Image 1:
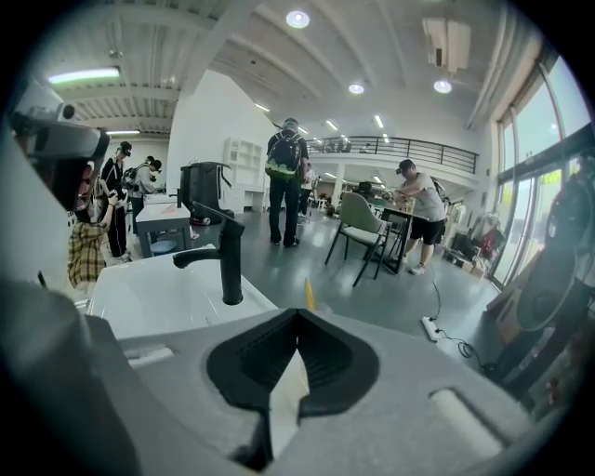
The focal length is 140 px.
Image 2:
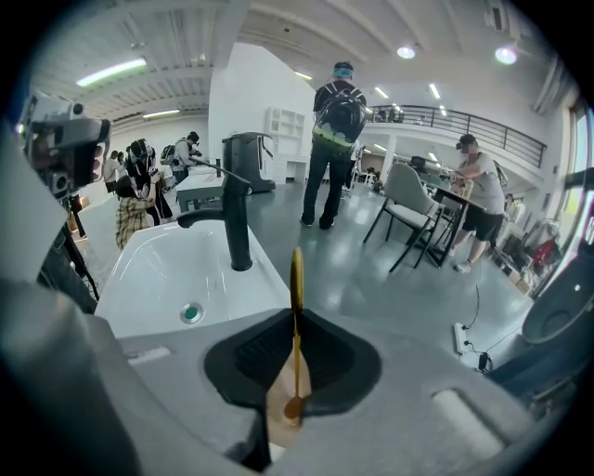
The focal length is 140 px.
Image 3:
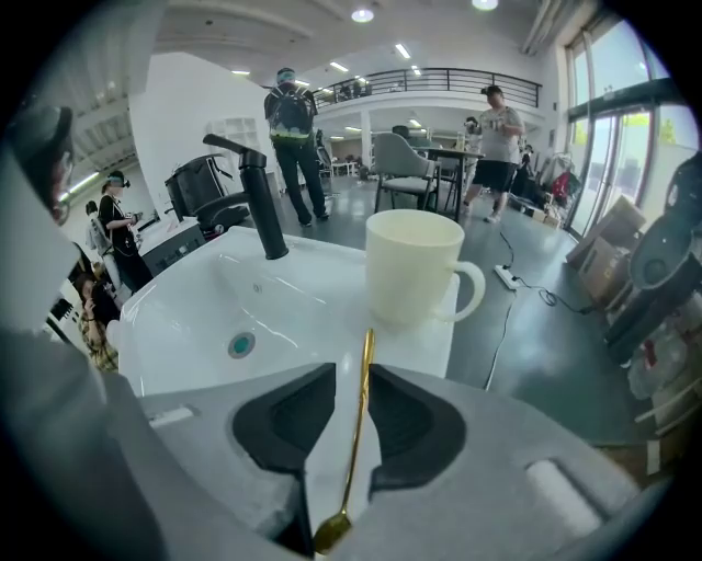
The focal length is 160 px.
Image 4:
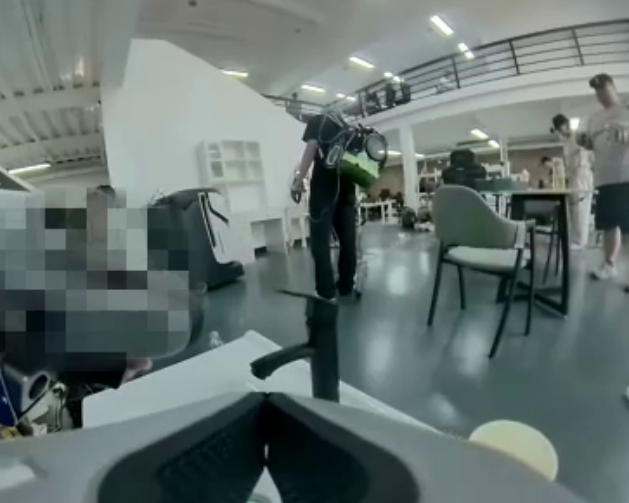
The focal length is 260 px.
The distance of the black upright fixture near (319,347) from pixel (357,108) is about twenty-four feet.
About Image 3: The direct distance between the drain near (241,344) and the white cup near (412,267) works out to one foot.
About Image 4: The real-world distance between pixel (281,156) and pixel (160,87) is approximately eight feet.
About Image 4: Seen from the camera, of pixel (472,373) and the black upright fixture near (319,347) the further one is pixel (472,373).
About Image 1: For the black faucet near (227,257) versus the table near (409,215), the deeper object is the table.
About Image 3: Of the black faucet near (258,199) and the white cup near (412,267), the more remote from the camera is the black faucet.
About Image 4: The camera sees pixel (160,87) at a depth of ten feet.
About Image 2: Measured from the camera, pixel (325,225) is five feet away.
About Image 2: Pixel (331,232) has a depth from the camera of five feet.
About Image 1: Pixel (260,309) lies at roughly one foot from the camera.
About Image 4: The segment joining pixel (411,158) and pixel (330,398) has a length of twenty feet.
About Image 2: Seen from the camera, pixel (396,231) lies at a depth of six feet.
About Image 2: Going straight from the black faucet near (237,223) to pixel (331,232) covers four feet.
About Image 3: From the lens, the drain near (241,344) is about one foot away.
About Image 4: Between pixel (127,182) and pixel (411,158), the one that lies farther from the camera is pixel (411,158).
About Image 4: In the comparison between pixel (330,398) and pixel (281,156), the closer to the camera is pixel (330,398).
